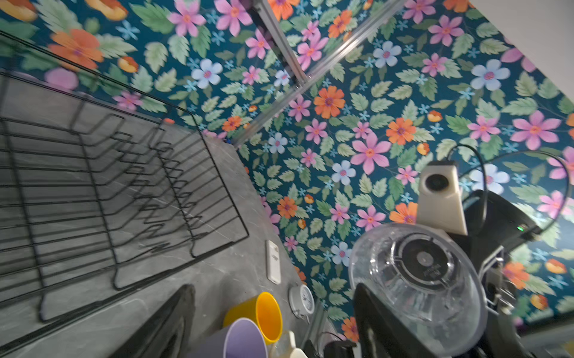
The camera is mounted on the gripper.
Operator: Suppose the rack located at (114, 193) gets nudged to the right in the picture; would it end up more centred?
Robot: yes
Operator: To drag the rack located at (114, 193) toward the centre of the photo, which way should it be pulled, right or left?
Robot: right
